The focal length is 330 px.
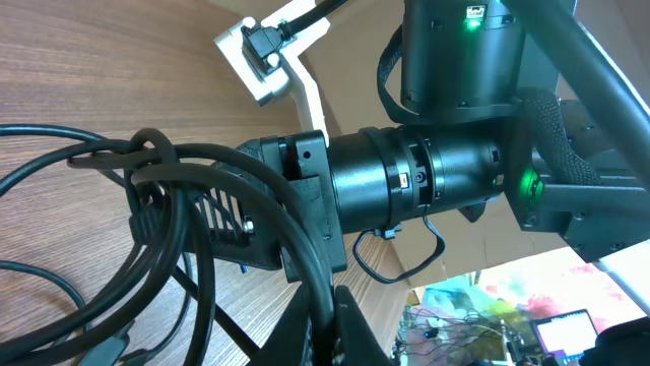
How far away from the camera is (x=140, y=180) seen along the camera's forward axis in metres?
0.111

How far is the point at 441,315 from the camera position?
2.534 metres

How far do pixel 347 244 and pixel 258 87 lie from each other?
1.918ft

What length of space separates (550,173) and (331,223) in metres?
0.102

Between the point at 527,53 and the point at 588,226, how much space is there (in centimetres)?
8.7

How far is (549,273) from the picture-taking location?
2142 millimetres

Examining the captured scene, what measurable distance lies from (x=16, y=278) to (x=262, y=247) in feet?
0.785

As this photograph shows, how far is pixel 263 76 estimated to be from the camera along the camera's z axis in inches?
6.41

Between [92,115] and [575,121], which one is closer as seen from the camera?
[575,121]

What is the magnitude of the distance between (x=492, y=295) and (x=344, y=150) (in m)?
2.601

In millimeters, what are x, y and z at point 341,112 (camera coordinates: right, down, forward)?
(45, -202, 930)

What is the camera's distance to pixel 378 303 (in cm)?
73.9

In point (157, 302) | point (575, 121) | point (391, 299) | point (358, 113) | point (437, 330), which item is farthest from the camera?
point (437, 330)

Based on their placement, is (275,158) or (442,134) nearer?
(275,158)

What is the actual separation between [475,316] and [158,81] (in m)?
2.595

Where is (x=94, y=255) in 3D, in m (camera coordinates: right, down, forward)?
(-0.208, 0.064, 0.294)

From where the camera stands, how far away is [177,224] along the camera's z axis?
0.103 m

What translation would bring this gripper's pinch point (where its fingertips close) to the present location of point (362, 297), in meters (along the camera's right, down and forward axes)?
(0.077, 0.202, 0.589)

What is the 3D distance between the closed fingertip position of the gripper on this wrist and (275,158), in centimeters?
7.2

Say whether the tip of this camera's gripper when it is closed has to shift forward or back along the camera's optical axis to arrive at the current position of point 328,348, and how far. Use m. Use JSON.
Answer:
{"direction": "back", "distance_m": 0.020}

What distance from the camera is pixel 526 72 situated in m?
0.150

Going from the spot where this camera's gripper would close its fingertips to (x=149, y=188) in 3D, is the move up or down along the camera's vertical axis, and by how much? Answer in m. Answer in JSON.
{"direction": "up", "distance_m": 0.032}

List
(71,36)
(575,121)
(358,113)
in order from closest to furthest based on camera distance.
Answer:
(575,121), (71,36), (358,113)

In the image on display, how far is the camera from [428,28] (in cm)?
14.3

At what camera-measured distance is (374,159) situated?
163 millimetres

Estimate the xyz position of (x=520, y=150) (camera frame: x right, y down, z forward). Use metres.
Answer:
(0.095, -0.016, 0.159)

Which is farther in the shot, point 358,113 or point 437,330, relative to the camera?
point 437,330
